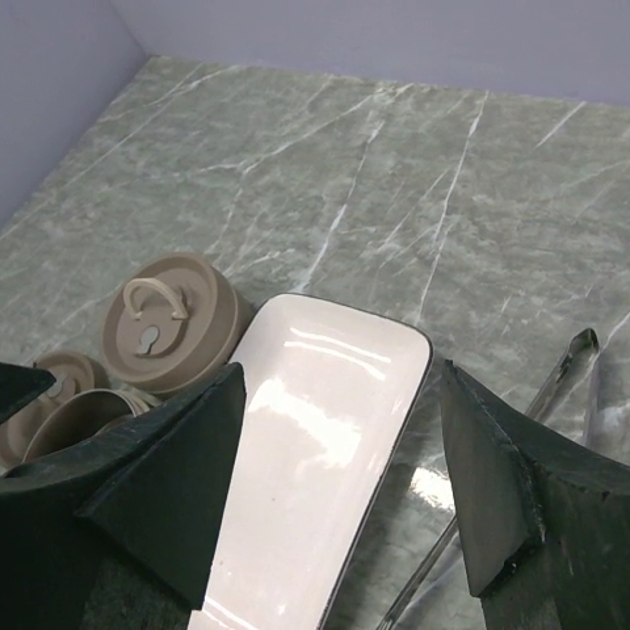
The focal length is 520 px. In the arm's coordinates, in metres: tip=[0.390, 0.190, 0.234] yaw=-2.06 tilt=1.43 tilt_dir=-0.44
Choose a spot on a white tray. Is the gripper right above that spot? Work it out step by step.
White tray: pixel (335, 373)
Where the gripper would land: (464, 513)
Offset right in the image ≈ -0.084 m
Offset up in the image ≈ 0.101 m
Image right, in the arm's axes = (cos(yaw), sin(yaw)) = (cos(-2.06), sin(-2.06)) = (-0.470, -0.883)
Image up, in the arm's axes = (-sin(yaw), cos(yaw)) = (0.883, -0.470)
Move = offset right * image right + offset up * image up = -0.084 * (-0.470, -0.883) + 0.101 * (0.883, -0.470) = (0.129, 0.027) m
Target = tip + move = (0.390, 0.190) + (0.129, 0.027) = (0.519, 0.217) m
Distance to move = sqrt(0.129^2 + 0.027^2) = 0.132 m
Lined up (within 0.02 m)? 0.132 >= 0.02, so no
